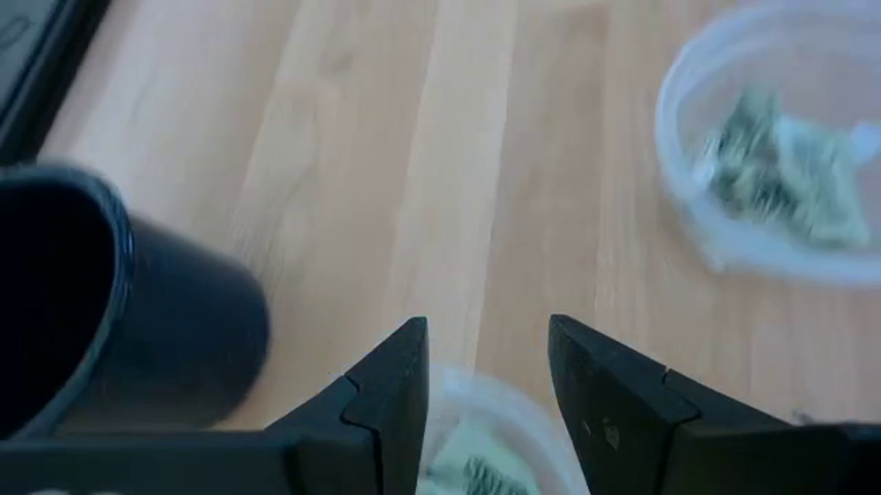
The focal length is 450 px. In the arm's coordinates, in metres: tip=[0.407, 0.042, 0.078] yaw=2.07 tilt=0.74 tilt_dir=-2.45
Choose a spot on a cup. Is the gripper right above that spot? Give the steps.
Cup: at (112, 316)
Going straight down, the gripper lands at: (504, 369)
Offset right in the image ~ -0.108 m
Offset up in the image ~ 0.008 m
Image right, in the arm's axes = (cos(yaw), sin(yaw)) = (cos(2.07), sin(2.07)) = (-0.479, 0.878)
Image up, in the arm's axes = (-sin(yaw), cos(yaw)) = (-0.878, -0.479)
Move = offset right * image right + offset up * image up = -0.108 * (-0.479, 0.878) + 0.008 * (-0.878, -0.479) = (0.045, -0.099) m
Target = tip + move = (0.407, 0.042) + (0.045, -0.099) = (0.452, -0.057) m
Distance to move = sqrt(0.045**2 + (-0.099)**2) = 0.109 m
Lined up (within 0.02 m)? 0.109 >= 0.02, so no
